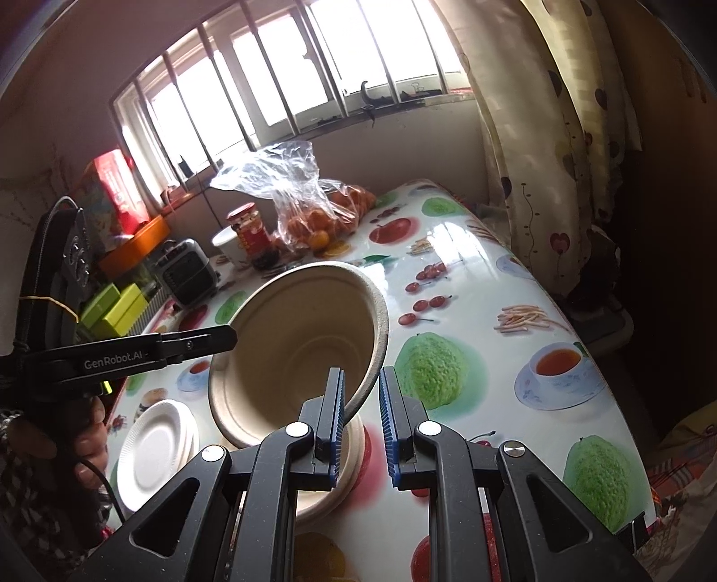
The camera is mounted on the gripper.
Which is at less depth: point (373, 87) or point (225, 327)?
point (225, 327)
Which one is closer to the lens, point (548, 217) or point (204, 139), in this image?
point (548, 217)
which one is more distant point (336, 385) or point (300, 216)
point (300, 216)
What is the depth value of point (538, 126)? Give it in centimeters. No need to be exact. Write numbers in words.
thirty-three centimetres
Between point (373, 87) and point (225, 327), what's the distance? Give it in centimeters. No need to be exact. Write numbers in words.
seventy-seven centimetres
